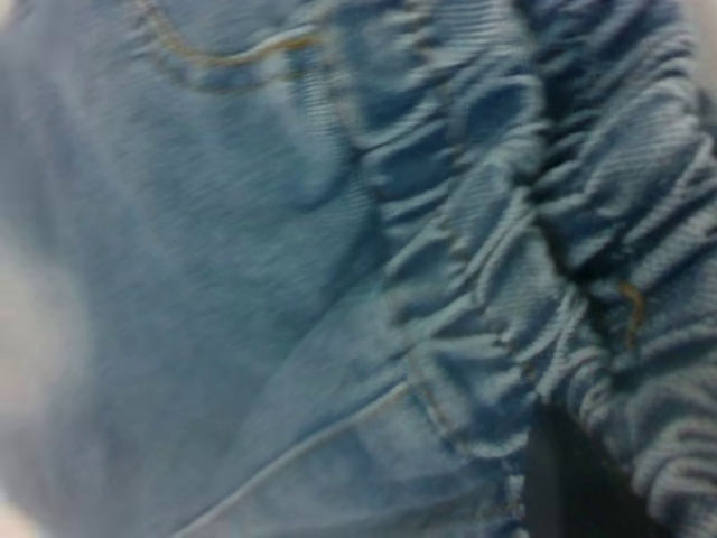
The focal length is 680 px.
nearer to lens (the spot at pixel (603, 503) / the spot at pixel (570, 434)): The spot at pixel (603, 503)
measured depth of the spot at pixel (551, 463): 11.0 cm
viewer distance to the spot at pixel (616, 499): 9.3 cm
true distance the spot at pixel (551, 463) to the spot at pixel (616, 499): 1.7 cm
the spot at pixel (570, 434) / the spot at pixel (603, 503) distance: 2.1 cm
